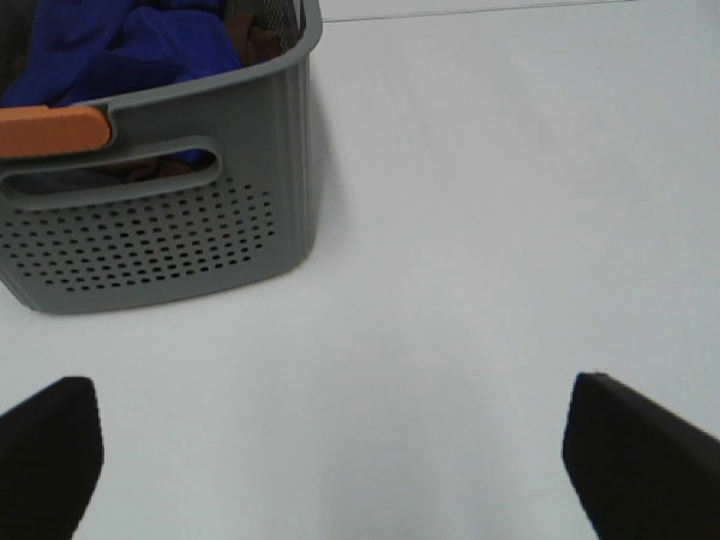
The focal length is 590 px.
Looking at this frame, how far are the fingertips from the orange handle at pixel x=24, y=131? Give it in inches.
roughly 9.8 in
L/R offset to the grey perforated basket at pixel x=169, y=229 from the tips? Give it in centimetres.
10.2 cm left
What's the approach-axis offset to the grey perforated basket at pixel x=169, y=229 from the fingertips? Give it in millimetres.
roughly 265 mm
